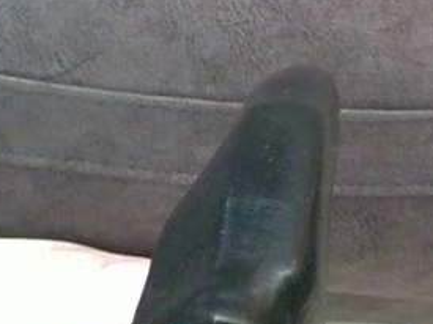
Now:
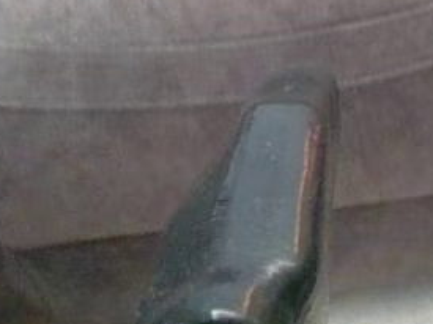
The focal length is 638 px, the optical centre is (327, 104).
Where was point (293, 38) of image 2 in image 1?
[215, 109]
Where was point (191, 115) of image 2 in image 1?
[20, 177]
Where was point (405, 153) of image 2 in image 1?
[359, 275]
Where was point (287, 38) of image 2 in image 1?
[204, 107]
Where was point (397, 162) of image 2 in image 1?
[344, 280]
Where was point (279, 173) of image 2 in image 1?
moved
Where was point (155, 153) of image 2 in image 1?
out of view
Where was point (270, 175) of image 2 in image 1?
moved
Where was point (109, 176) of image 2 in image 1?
out of view
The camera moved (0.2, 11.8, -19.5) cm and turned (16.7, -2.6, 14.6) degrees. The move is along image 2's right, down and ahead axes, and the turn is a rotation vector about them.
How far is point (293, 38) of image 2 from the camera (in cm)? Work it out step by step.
Same point in image 1: (215, 109)
Lens distortion: small
With the camera's turn undone = (215, 109) rotated by (-16.7, 2.6, -14.6) degrees = (269, 325)
Disparity in y = 325 − 38 = 287 px
Pixels from centre = 325 − 104 = 221 px
Depth = (focal length × move down − pixels from centre × move ahead) ÷ disparity = (638 × 11.8 − 221 × (-19.5)) ÷ 287 = (7528.4 − (-4309.5)) ÷ 287 = 11837.9 ÷ 287 = 41.2 cm
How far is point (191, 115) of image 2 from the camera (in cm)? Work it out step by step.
Same point in image 1: (20, 177)
Lens distortion: small
With the camera's turn undone = (20, 177) rotated by (-16.7, 2.6, -14.6) degrees = (82, 453)
Disparity in y = 453 − 115 = 338 px
Pixels from centre = 453 − 104 = 349 px
Depth = (focal length × move down − pixels from centre × move ahead) ÷ disparity = (638 × 11.8 − 349 × (-19.5)) ÷ 338 = (7528.4 − (-6805.5)) ÷ 338 = 14333.9 ÷ 338 = 42.4 cm
